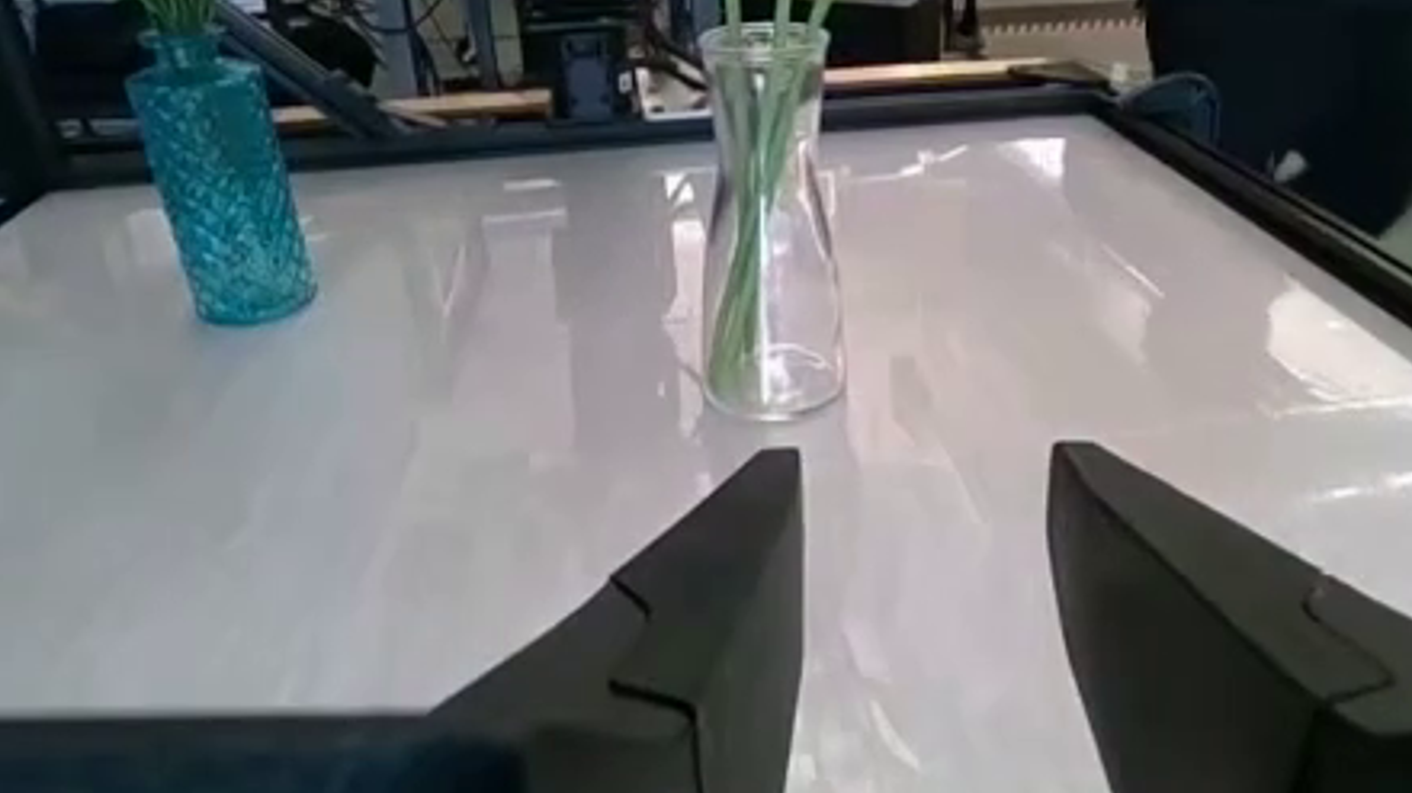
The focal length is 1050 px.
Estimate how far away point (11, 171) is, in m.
0.667
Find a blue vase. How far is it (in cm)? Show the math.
Location: (219, 187)
Edges: (182, 35), (260, 323)
Span in pixels = √((260 - 182)² + (323 - 35)²) = 298 px
Actual span ≈ 13.3 cm
Distance = focal length × actual span / span in pixels = 1050 × 13.3 / 298 = 46.9 cm
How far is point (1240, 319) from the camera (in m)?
0.476
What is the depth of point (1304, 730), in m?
0.060
